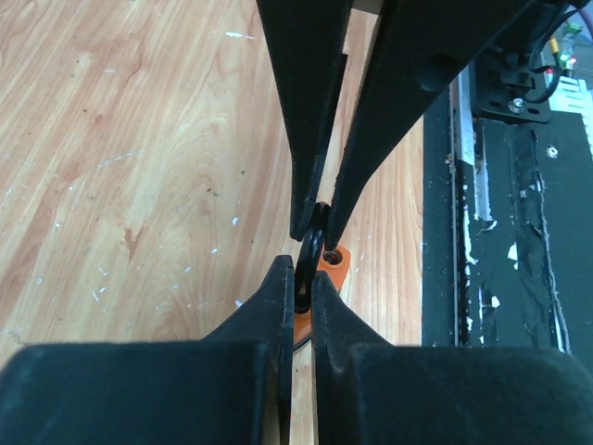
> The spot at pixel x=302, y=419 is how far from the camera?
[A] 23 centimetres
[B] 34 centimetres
A
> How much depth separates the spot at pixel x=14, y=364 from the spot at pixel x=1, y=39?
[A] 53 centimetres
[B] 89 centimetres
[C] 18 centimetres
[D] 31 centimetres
D
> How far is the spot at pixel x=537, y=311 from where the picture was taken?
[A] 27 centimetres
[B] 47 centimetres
A
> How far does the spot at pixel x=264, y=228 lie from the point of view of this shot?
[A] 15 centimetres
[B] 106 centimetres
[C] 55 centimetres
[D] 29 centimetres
D
